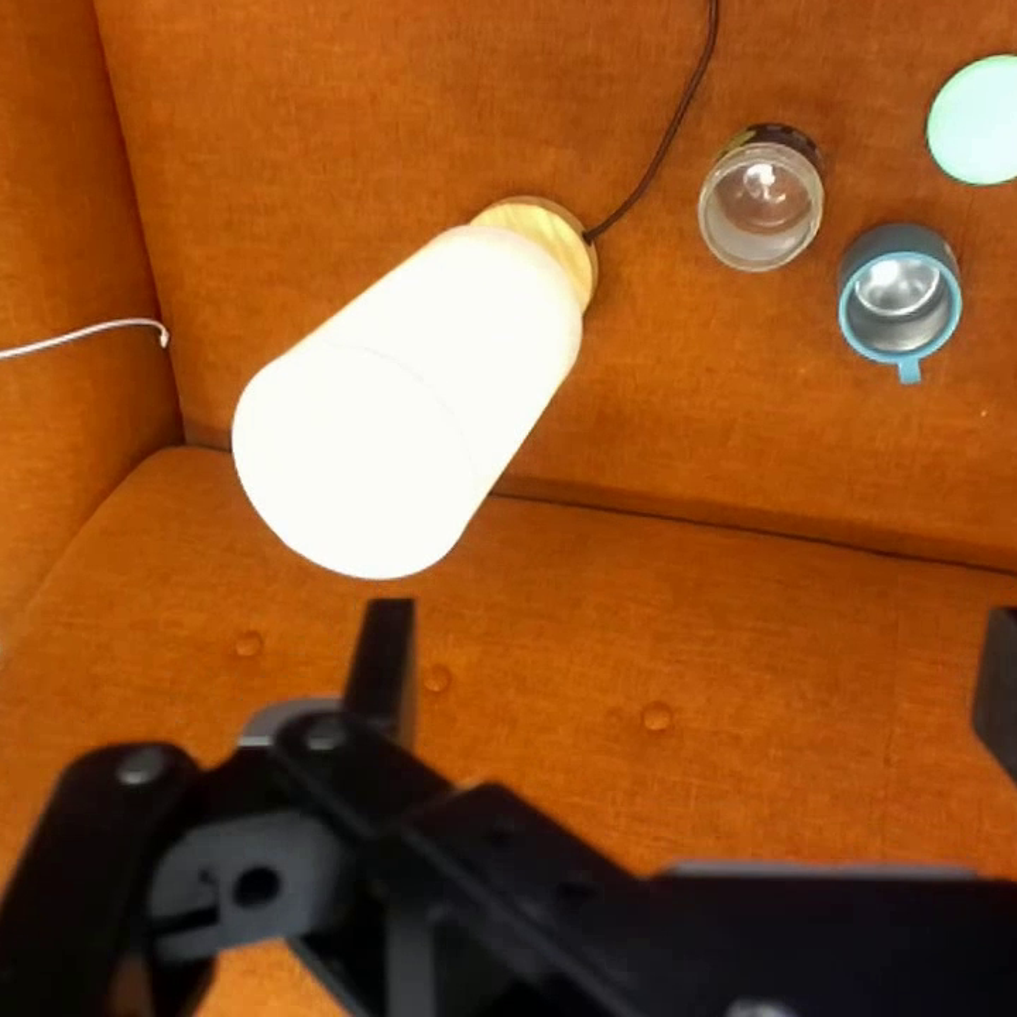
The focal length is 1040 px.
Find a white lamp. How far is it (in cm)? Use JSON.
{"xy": [384, 418], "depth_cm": 56.4}
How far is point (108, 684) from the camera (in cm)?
89.9
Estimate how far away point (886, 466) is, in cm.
90.6
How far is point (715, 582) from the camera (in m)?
0.936
